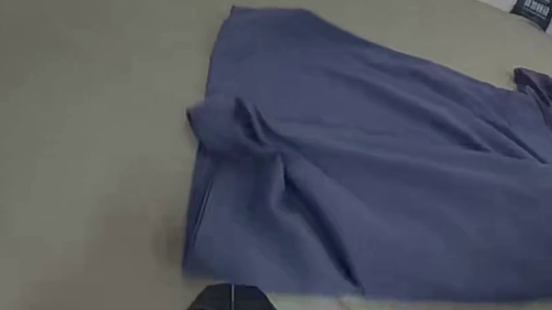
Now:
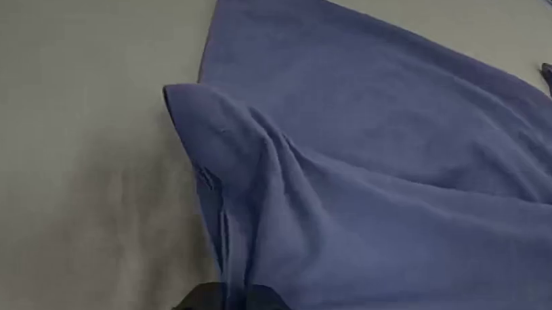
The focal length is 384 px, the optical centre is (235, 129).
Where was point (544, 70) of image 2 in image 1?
[516, 74]
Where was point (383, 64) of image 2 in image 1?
[359, 77]
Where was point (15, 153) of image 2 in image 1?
[60, 146]
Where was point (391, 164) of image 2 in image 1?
[367, 150]
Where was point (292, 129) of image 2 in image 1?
[282, 125]
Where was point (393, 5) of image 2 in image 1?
[372, 34]
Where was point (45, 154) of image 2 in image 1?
[85, 146]
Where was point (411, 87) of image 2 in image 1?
[384, 94]
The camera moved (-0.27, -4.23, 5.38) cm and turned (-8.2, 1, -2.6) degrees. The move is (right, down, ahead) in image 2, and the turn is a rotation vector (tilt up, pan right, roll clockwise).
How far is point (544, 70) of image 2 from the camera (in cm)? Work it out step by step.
Match in image 1: (516, 74)
Lens distortion: too large to triangulate
Depth by eye ≈ 43.3 cm
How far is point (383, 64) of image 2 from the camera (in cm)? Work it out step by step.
Match in image 1: (359, 77)
Lens distortion: too large to triangulate
Depth by eye ≈ 29.2 cm
